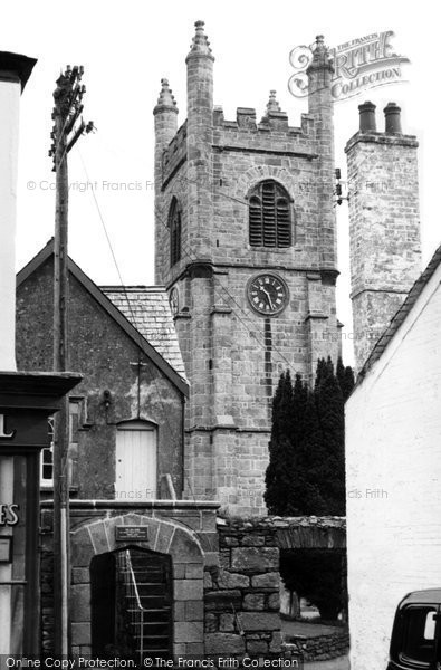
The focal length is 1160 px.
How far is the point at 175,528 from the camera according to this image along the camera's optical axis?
60.5 feet

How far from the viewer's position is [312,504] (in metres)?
35.8

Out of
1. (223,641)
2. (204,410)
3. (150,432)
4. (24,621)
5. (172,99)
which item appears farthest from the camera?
(172,99)

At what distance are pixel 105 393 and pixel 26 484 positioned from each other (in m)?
10.1

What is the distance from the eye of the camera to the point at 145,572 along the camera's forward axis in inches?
922

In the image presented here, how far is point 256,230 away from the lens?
160 feet

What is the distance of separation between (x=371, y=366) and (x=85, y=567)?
5431 mm

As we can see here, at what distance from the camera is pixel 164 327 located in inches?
967

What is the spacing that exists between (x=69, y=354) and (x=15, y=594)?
10.4 m

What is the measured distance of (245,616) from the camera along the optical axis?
18.2 meters

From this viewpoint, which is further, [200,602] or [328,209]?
[328,209]

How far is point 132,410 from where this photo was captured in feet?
74.5

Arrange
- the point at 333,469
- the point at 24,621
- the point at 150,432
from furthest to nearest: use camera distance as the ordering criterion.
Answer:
1. the point at 333,469
2. the point at 150,432
3. the point at 24,621

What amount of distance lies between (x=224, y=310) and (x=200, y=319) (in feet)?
3.46

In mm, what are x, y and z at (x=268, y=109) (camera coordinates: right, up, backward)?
(2151, 10082, -52094)

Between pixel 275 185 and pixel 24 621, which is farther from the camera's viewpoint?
pixel 275 185

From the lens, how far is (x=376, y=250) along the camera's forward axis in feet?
128

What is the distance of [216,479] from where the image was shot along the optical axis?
4478cm

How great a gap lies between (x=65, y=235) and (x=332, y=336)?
1239 inches

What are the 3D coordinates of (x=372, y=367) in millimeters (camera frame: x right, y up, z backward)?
(2245, -487, -17188)

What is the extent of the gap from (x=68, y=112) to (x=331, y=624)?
763 inches

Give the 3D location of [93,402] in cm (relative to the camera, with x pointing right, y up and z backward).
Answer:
(-247, -131, -2258)

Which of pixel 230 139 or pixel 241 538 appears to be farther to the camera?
pixel 230 139
